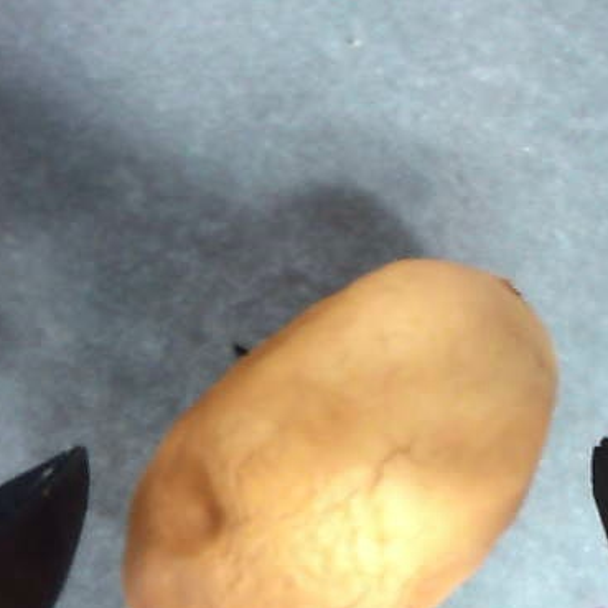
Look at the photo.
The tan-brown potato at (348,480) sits 1.4 cm from the gripper's fingertips.
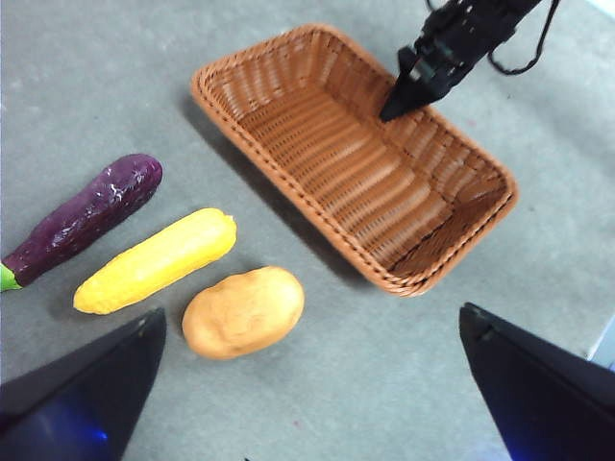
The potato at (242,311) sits 19.0 cm from the gripper's fingertips.
